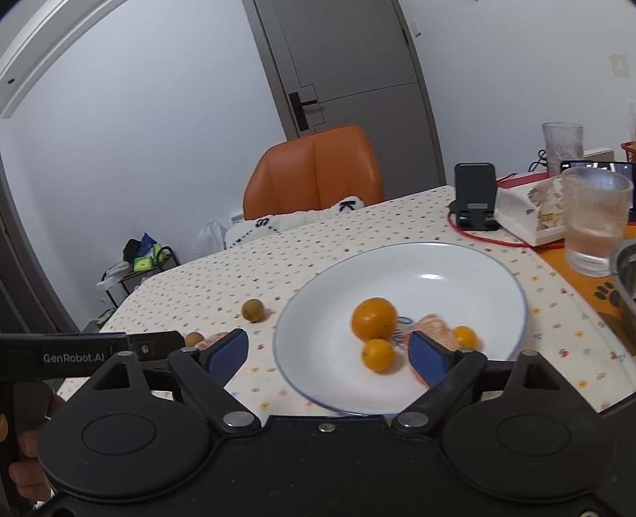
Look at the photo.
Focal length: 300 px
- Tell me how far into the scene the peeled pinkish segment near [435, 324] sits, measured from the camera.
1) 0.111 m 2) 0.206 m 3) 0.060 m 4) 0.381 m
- 2
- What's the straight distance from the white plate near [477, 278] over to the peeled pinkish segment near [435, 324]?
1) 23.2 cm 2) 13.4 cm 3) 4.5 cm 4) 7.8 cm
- 4
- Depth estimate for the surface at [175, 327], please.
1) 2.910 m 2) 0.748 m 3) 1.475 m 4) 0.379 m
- 4
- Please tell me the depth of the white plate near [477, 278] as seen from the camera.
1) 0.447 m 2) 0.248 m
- 2
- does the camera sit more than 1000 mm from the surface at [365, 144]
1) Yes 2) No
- 2
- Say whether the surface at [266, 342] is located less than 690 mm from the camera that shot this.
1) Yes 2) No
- 1
